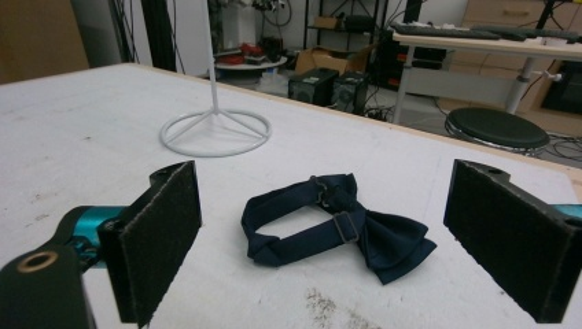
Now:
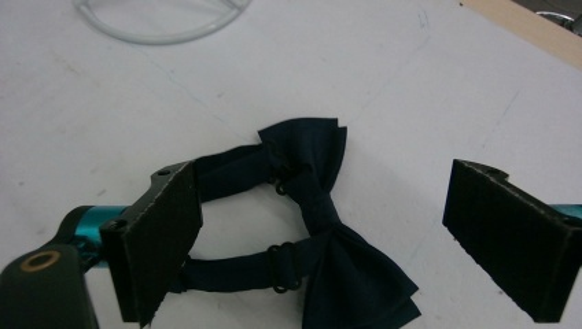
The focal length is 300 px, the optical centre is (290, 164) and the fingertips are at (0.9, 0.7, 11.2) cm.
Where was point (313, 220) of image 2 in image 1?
[352, 209]
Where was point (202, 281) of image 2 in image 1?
[293, 249]
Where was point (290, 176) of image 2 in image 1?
[329, 195]
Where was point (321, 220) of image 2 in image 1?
[356, 209]
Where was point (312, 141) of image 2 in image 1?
[336, 179]
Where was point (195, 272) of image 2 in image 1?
[284, 245]
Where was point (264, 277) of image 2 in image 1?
[334, 235]
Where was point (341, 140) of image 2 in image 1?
[351, 179]
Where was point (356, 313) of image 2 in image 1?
[398, 252]
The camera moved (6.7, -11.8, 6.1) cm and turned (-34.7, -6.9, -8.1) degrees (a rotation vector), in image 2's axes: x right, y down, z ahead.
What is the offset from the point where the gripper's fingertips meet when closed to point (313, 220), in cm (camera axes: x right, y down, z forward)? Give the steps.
Match in image 1: (352, 209)
Lens distortion: small
With the camera's turn undone = (352, 209) rotated by (34.7, 6.9, 8.1) degrees = (406, 28)
Shift in y = 28 - 220 = -192 px
Pixels from centre = 28 - 164 = -136 px
Depth = (focal length · move down - pixels from centre · move ahead) / shift = (300 · (-11.8) - (-136) · 6.1) / (-192) = (-3540 - (-829.6)) / (-192) = -2710.4 / (-192) = 14.1 cm
Right of the camera = (x - centre x) · depth / focal length = (313 - 290) · 14.1 / 300 = 1.1 cm
Down from the camera = (y - centre y) · depth / focal length = (220 - 164) · 14.1 / 300 = 2.6 cm
From the fingertips = (right, down, depth) - fingertips = (1.1, 2.6, 14.1) - (0.9, 0.7, 11.2) = (0.2, 1.9, 2.9) cm
Is that point where the fingertips would close? no
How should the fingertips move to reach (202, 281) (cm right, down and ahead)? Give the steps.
Match in image 1: (293, 249)
Lens distortion: small
With the camera's turn undone = (293, 249) rotated by (34.7, 6.9, 8.1) degrees = (332, 64)
Shift in y = 64 - 281 = -217 px
Pixels from centre = 64 - 164 = -100 px
Depth = (focal length · move down - pixels from centre · move ahead) / shift = (300 · (-11.8) - (-100) · 6.1) / (-217) = (-3540 - (-610)) / (-217) = -2930 / (-217) = 13.5 cm
Right of the camera = (x - centre x) · depth / focal length = (202 - 290) · 13.5 / 300 = -4.0 cm
Down from the camera = (y - centre y) · depth / focal length = (281 - 164) · 13.5 / 300 = 5.3 cm
From the fingertips = (right, down, depth) - fingertips = (-4.0, 5.3, 13.5) - (0.9, 0.7, 11.2) = (-4.9, 4.6, 2.3) cm
Is that point where the fingertips would close? no
